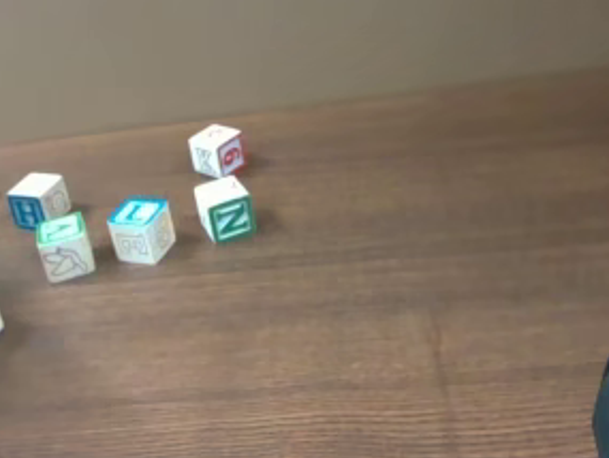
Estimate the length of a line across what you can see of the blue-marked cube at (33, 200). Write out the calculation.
True size ≈ 4.2 cm
Opposite edges: (12, 211), (65, 184)
Size in the image = √((65 − 12)² + (211 − 184)²) = 59 px
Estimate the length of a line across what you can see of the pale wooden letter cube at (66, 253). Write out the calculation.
True size ≈ 3.8 cm
Opposite edges: (56, 220), (73, 277)
Size in the image = √((73 − 56)² + (277 − 220)²) = 59 px
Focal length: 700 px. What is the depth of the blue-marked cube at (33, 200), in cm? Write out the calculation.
Distance from the camera = focal length × true size ÷ size in the image = 700 × 4.2 ÷ 59 = 49.8 cm
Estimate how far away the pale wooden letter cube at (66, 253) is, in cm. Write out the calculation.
Distance from the camera = focal length × true size ÷ size in the image = 700 × 3.8 ÷ 59 = 45.1 cm
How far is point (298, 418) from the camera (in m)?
0.317
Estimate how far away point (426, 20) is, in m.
0.604
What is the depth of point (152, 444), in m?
0.317
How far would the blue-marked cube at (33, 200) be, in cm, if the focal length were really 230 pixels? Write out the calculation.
Distance from the camera = focal length × true size ÷ size in the image = 230 × 4.2 ÷ 59 = 16.4 cm
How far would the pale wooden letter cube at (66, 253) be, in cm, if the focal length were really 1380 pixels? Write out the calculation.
Distance from the camera = focal length × true size ÷ size in the image = 1380 × 3.8 ÷ 59 = 88.9 cm
